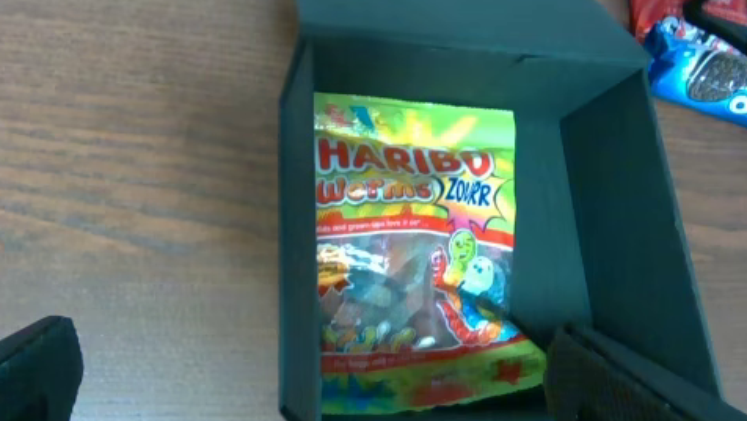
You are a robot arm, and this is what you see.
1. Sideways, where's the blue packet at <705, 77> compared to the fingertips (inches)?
right by 10.6
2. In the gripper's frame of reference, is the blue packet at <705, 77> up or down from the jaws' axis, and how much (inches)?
down by 1.0
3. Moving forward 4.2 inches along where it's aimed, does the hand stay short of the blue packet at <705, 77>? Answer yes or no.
yes
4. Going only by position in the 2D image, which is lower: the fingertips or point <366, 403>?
point <366, 403>
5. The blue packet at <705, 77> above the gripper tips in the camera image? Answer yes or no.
yes
